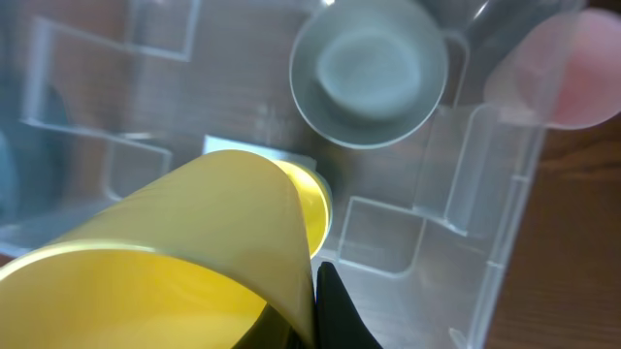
Which sits in front relative to the camera, point (379, 91) or point (149, 172)? Answer: The closer one is point (379, 91).
Checking: how far is point (320, 69) from my camera right now? Answer: That's 292 mm.
Which is at less depth: point (265, 103) or point (324, 28)? Answer: Point (324, 28) is in front.
